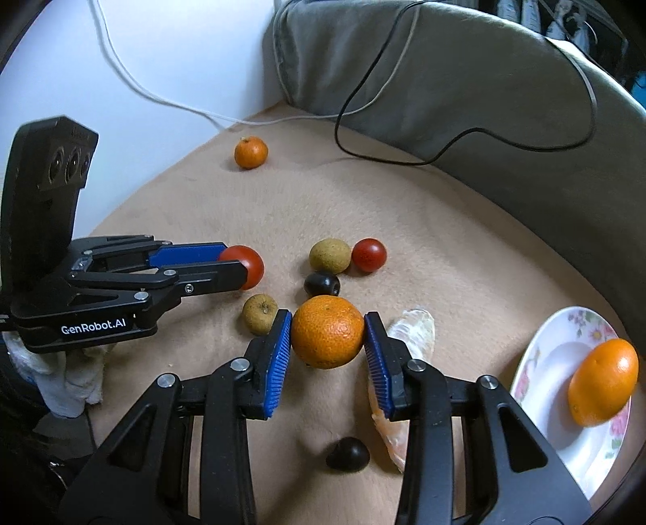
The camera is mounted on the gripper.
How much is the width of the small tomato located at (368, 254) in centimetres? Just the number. 2.5
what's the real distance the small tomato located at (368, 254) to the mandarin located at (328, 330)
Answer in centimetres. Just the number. 8.4
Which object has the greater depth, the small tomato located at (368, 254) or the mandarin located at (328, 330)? small tomato
